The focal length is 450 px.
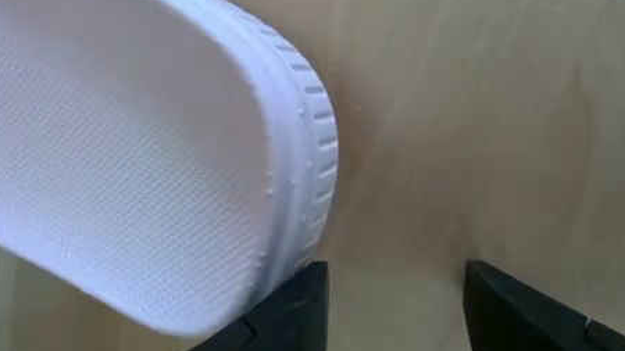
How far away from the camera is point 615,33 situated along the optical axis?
0.280ft

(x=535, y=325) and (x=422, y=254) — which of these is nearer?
(x=535, y=325)

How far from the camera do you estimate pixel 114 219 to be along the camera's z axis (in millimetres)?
120

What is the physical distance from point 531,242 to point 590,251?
0.041ft

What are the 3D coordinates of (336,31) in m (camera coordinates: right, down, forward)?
(0.006, -0.034, 0.107)

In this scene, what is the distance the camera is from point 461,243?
0.105 m

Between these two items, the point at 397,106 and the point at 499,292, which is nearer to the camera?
the point at 499,292

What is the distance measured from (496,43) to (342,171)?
4.6cm

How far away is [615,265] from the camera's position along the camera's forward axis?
0.304 feet

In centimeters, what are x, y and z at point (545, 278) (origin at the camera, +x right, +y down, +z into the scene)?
(5.4, 2.4, 9.9)

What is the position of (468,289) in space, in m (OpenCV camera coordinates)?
(0.034, 0.025, 0.094)

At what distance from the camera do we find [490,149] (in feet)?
0.323

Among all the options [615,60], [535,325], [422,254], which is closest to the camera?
[535,325]

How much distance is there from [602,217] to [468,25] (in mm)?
50

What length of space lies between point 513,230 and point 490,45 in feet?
0.136

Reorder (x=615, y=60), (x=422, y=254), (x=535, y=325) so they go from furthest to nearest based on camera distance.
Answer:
1. (x=422, y=254)
2. (x=615, y=60)
3. (x=535, y=325)

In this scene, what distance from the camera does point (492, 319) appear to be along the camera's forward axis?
7.9 centimetres

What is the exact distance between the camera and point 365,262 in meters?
0.115

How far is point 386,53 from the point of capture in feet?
0.339

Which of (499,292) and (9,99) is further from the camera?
(9,99)

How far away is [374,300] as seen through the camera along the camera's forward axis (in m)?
0.116

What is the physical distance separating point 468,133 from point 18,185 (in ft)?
0.389
